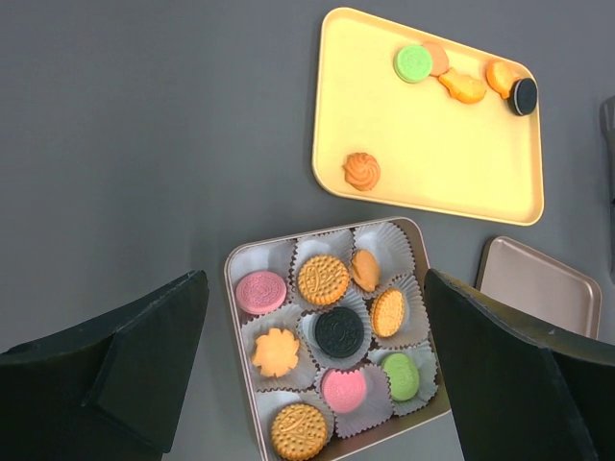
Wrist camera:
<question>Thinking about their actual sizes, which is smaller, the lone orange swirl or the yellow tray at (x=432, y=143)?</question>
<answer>the lone orange swirl</answer>
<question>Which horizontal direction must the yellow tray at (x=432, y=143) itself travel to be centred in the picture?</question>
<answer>left</answer>
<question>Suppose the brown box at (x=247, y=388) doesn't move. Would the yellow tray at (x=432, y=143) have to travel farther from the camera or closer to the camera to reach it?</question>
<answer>closer</answer>
